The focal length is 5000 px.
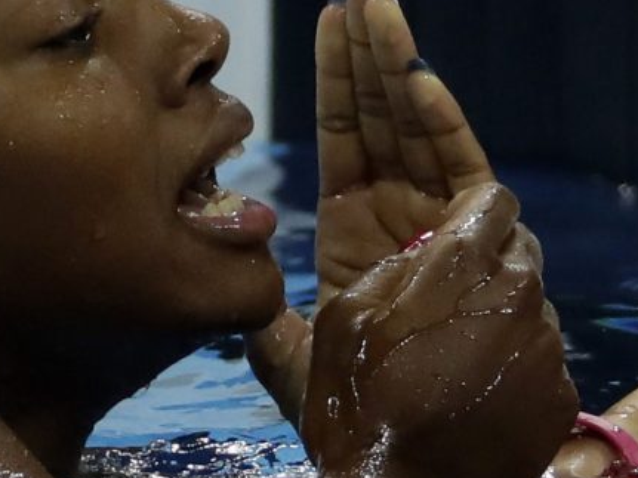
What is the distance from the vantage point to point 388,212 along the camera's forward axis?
697 centimetres

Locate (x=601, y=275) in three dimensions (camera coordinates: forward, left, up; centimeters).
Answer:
(1529, -86, -11)

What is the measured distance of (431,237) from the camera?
6.30 m

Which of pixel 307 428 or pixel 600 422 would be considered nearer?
pixel 307 428

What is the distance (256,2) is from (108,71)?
11.5 metres

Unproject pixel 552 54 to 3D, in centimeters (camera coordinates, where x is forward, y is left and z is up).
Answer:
(1865, -87, 69)

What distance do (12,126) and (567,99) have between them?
12.7 m

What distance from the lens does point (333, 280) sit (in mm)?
7025

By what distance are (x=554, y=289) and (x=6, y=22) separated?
867 centimetres

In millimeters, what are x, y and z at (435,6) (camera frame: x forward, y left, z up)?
(18298, -428, 850)

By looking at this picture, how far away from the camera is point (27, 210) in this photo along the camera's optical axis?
243 inches

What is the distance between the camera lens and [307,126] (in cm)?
1783

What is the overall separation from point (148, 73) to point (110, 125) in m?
0.17

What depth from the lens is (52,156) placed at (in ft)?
20.2

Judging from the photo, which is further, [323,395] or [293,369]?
[293,369]

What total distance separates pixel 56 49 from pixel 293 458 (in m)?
2.71

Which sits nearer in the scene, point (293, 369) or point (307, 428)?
point (307, 428)

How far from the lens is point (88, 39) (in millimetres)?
6331

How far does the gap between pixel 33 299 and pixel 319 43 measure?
74 centimetres

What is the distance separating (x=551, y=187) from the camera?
1811 centimetres

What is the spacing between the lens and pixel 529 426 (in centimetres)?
611
